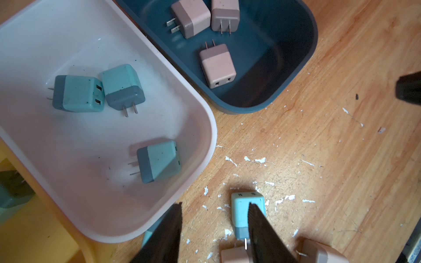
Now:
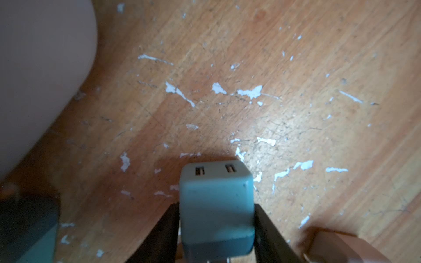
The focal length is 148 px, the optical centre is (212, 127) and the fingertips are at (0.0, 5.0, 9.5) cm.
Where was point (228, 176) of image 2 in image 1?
[252, 196]
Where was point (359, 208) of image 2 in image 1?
[327, 227]
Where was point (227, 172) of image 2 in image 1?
[252, 195]
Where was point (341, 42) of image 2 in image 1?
[298, 139]
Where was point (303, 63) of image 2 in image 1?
[283, 148]
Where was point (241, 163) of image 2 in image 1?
[258, 193]
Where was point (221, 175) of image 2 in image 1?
[249, 196]
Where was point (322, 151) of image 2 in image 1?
[298, 190]
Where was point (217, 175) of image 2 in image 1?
[247, 196]
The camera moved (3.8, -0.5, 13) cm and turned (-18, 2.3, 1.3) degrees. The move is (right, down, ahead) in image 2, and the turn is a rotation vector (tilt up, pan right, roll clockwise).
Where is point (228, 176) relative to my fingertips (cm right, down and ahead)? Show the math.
Match in image 1: (252, 196)
Lens distortion: small, but non-square pixels can throw off triangulation
Depth by eye ~ 7.5 cm
Right of the camera = (x - centre x) * depth / focal length = (228 - 212) * 7.5 / 148 = 0.8 cm
Down from the camera = (y - centre y) * depth / focal length = (176 - 127) * 7.5 / 148 = 2.5 cm
From the fingertips = (right, down, depth) - fingertips = (0.8, 2.5, 7.5) - (0.0, 5.0, 9.5) = (0.8, -2.5, -2.0) cm
Would closing now pinch that exact spot? no
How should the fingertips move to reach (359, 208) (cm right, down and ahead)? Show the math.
Match in image 1: (327, 227)
Lens distortion: small
With the camera's turn undone = (327, 227) rotated by (18, -2.3, -1.3) degrees = (305, 166)
Disparity in x = 305 - 359 = -54 px
Pixels from centre = 305 - 212 = 93 px
Depth = (focal length * move right - pixels from centre * move ahead) / disparity = (148 * 3.8 - 93 * 13) / (-54) = (562.4 - 1209) / (-54) = -646.6 / (-54) = 12.0 cm
Right of the camera ~ 11.9 cm
Down from the camera ~ 6.3 cm
From the fingertips = (right, down, depth) - fingertips = (11.9, 6.3, 12.0) - (0.0, 5.0, 9.5) = (11.9, 1.3, 2.5) cm
Would closing now pinch that exact spot? no
